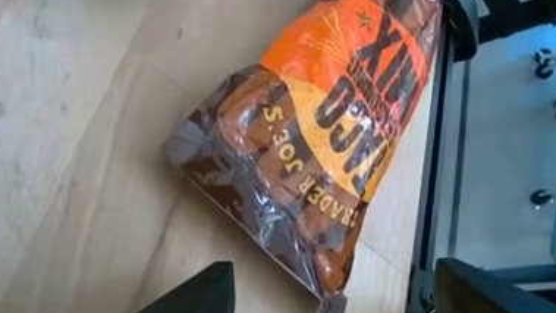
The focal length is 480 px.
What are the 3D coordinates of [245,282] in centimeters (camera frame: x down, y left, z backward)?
(3.6, 0.9, -13.4)

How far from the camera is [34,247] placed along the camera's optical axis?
0.325 feet

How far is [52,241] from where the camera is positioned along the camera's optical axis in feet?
0.334

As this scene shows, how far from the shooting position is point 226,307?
3.68 inches

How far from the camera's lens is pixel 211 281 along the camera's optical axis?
0.297 ft

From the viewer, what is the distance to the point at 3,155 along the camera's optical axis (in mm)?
98

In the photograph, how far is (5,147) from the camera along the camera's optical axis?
0.323 ft

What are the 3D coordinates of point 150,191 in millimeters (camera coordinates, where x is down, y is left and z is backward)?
(9, 32, -119)

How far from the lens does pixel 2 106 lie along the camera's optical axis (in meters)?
0.099

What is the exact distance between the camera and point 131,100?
12.0 centimetres

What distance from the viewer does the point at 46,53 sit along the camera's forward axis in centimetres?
10.7
